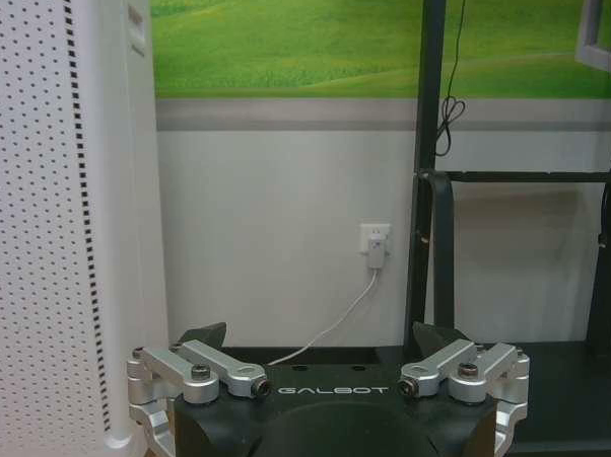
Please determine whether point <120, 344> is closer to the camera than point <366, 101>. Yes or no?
yes

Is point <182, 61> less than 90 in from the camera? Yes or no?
yes

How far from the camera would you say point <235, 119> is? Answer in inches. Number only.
42.3

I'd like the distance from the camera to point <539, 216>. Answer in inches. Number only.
44.7

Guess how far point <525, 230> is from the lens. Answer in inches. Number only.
45.0

